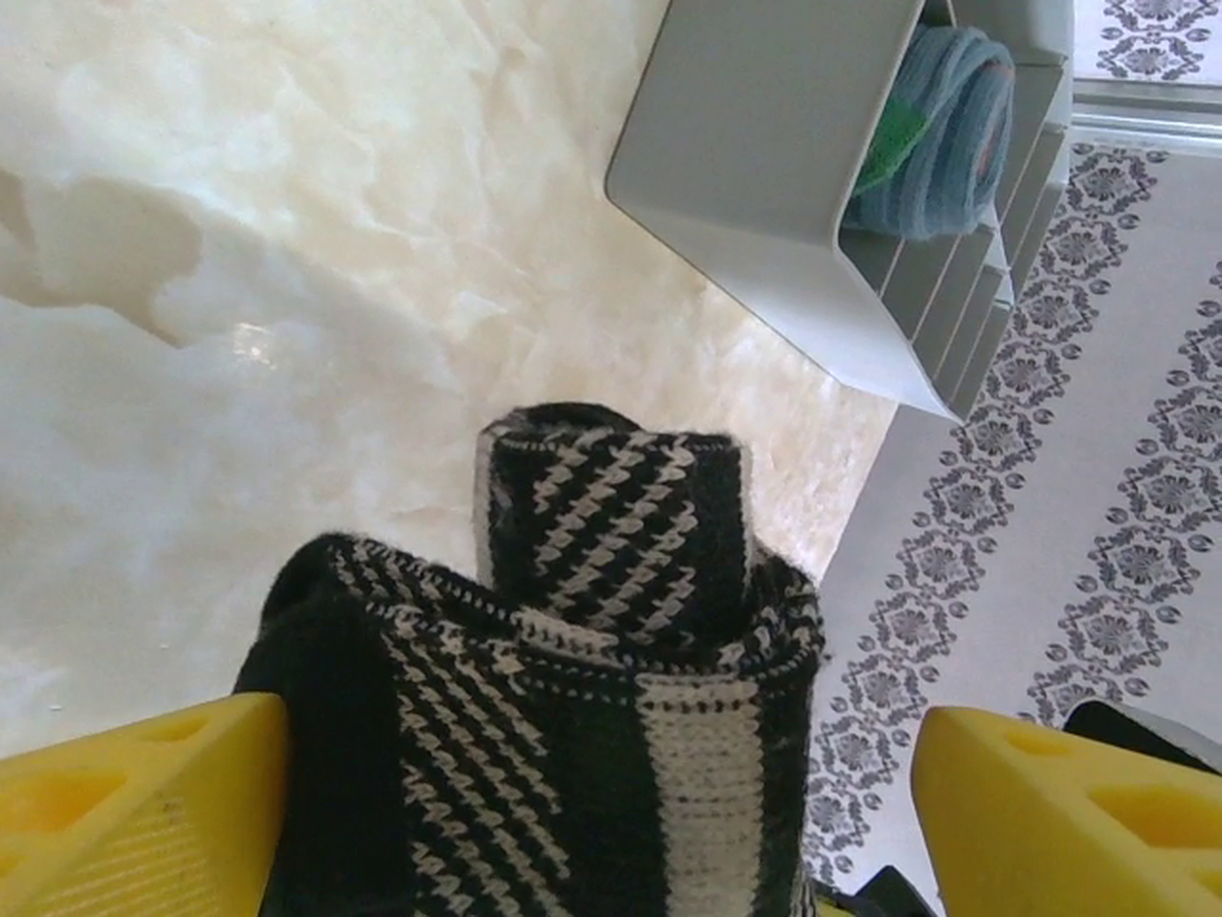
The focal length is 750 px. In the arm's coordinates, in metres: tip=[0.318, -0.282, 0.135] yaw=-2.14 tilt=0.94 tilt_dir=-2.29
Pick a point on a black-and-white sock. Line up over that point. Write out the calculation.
Black-and-white sock: at (573, 631)
Going straight down, the gripper lands at: (139, 441)
Gap right in the picture: about -0.006 m (as if seen from straight overhead; perspective puts the point's pixel right of the landing spot)
Gap up in the picture: about 0.023 m (as if seen from straight overhead; perspective puts the point's pixel below the landing spot)
Picture right, in the arm's axes = (cos(yaw), sin(yaw)) = (cos(-2.14), sin(-2.14)) = (-0.539, -0.842)
Picture up, in the arm's axes = (-sin(yaw), cos(yaw)) = (0.842, -0.539)
Move = gap right * picture right + gap up * picture up = -0.006 * (-0.539, -0.842) + 0.023 * (0.842, -0.539) = (0.023, -0.007) m
Target = tip + move = (0.318, -0.282) + (0.023, -0.007) = (0.341, -0.289) m
Distance to move = sqrt(0.023^2 + (-0.007)^2) = 0.024 m
Already lined up (within 0.02 m)? 0.024 >= 0.02, so no
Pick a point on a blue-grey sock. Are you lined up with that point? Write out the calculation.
Blue-grey sock: at (946, 115)
Going straight down, the gripper lands at: (139, 441)
Gap right in the picture: about 0.189 m
Gap up in the picture: about 0.048 m
Picture right, in the arm's axes = (cos(yaw), sin(yaw)) = (cos(-2.14), sin(-2.14)) = (-0.539, -0.842)
Picture up, in the arm's axes = (-sin(yaw), cos(yaw)) = (0.842, -0.539)
Move = gap right * picture right + gap up * picture up = 0.189 * (-0.539, -0.842) + 0.048 * (0.842, -0.539) = (-0.061, -0.185) m
Target = tip + move = (0.318, -0.282) + (-0.061, -0.185) = (0.257, -0.467) m
Distance to move = sqrt((-0.061)^2 + (-0.185)^2) = 0.195 m
Lined up (within 0.02 m)? 0.195 >= 0.02, so no
